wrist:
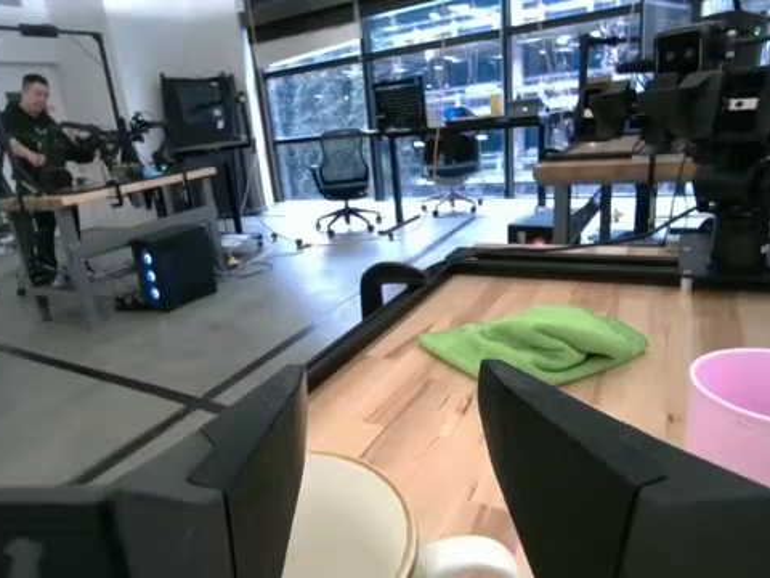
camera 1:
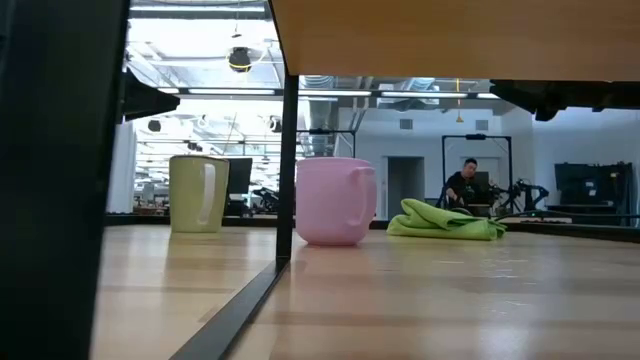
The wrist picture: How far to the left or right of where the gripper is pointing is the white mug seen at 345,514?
Maybe 0.9 centimeters left.

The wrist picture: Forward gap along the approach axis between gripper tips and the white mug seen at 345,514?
I'd say 5.5 centimeters.

